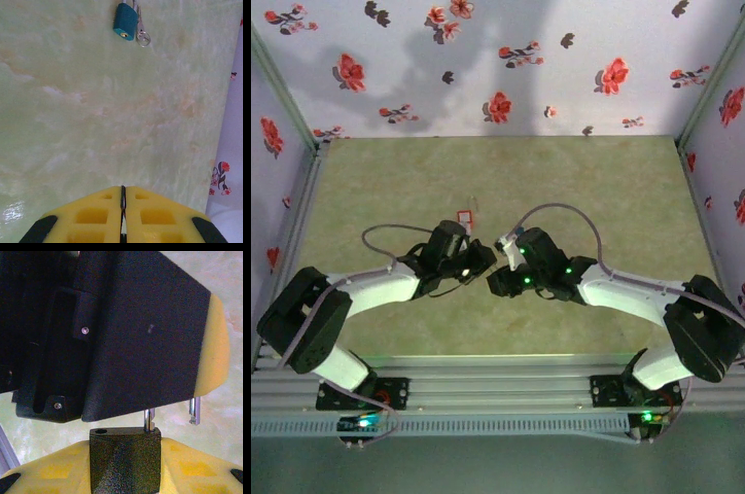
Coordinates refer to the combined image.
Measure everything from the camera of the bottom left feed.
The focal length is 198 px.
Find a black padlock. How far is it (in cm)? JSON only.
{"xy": [125, 463], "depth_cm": 7.6}
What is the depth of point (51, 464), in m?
0.07
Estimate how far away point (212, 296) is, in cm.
6.5
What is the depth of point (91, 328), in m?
0.06
